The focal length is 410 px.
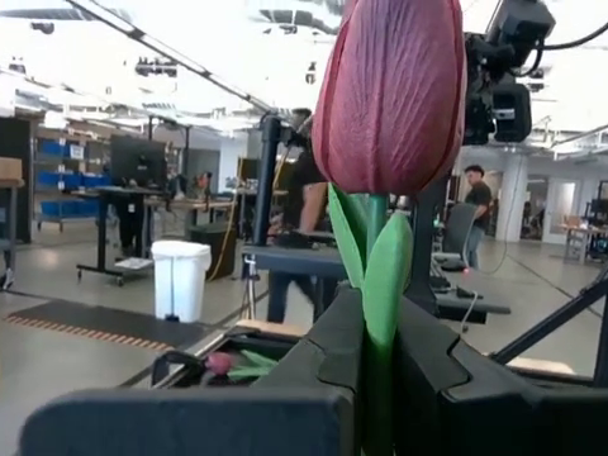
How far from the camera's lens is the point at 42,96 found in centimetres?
585.5

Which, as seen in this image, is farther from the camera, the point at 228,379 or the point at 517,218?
the point at 517,218

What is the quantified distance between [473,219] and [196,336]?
7.883 feet

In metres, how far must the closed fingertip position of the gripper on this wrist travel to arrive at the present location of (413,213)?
0.69

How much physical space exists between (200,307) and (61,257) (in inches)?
94.40

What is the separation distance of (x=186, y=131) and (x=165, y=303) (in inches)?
120.65

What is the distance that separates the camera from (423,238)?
0.76 m

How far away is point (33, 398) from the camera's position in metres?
2.15

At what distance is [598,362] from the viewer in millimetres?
702

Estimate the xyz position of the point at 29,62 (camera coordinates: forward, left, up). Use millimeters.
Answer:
(5881, 3747, 2268)

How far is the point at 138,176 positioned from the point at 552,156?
525.5 centimetres

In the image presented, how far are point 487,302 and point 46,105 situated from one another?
6556mm

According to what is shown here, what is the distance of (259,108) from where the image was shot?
565.9cm

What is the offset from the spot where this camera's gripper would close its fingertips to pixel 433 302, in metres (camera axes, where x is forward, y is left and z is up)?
(0.667, -0.234, -0.123)

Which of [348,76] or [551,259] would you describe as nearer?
[348,76]

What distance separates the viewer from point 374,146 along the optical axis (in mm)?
88

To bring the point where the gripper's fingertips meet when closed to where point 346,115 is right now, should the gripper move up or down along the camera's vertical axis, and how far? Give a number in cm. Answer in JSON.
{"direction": "up", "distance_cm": 4.5}

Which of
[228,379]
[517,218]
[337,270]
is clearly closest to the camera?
[228,379]

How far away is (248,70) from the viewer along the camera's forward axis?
5.41m

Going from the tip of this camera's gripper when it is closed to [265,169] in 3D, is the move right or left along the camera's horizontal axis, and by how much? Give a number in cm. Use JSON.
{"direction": "left", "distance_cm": 13.3}

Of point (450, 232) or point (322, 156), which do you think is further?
point (450, 232)

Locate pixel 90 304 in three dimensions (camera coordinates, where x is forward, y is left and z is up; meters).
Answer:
(3.569, 1.790, -0.647)

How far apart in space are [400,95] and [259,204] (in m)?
1.21

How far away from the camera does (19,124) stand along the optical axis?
15.856 feet

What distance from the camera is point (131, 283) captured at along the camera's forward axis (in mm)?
4258

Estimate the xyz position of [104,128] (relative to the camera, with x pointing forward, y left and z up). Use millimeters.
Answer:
(6029, 2821, 1413)

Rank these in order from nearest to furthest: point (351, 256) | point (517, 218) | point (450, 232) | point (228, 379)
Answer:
1. point (351, 256)
2. point (228, 379)
3. point (450, 232)
4. point (517, 218)
